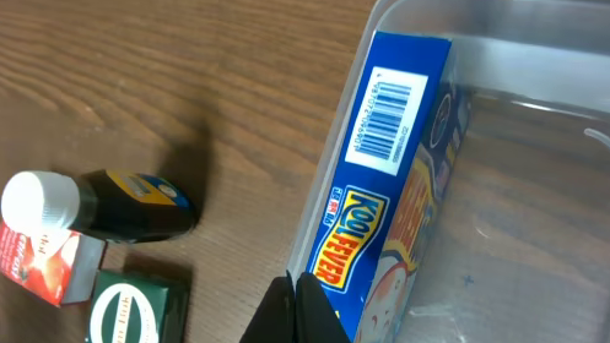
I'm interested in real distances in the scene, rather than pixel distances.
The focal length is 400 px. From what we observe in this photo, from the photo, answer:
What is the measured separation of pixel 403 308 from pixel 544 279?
0.231 ft

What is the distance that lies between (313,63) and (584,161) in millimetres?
159

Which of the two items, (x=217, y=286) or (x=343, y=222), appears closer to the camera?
(x=343, y=222)

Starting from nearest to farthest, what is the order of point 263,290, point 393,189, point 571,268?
point 393,189, point 571,268, point 263,290

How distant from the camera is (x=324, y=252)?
0.13m

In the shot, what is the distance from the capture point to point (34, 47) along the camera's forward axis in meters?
0.36

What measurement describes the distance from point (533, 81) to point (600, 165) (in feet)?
0.18

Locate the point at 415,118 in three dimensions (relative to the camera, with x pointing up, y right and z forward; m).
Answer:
(0.017, 0.035, 0.127)

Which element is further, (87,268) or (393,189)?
(87,268)

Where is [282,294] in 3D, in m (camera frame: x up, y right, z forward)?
(-0.025, -0.005, 0.081)

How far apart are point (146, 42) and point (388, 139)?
0.26 m

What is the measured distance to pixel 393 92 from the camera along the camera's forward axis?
13.0 centimetres

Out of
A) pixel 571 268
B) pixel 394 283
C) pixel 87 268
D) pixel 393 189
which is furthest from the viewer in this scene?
pixel 87 268

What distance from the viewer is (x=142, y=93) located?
30.6 centimetres

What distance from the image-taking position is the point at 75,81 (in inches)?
13.18

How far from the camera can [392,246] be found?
139 mm

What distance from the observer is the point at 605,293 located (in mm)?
192

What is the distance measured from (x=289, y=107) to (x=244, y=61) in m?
0.05

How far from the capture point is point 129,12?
0.32 m

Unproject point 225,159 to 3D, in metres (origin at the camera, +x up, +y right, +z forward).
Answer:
(0.008, -0.055, 0.273)

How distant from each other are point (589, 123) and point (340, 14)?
15.2cm

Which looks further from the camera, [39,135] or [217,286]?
[39,135]

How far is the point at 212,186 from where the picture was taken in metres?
0.28
